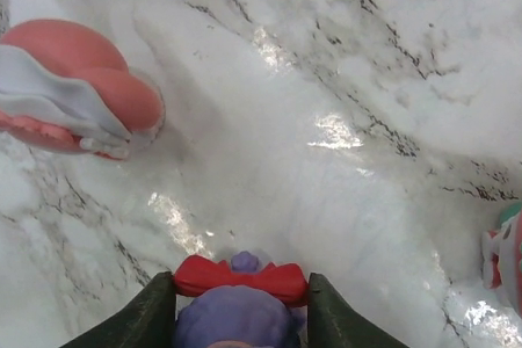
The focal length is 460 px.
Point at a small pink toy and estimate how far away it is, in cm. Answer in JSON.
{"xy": [53, 85], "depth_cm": 11.5}
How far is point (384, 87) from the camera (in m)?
0.157
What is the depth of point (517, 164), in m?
0.151
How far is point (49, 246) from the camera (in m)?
0.177
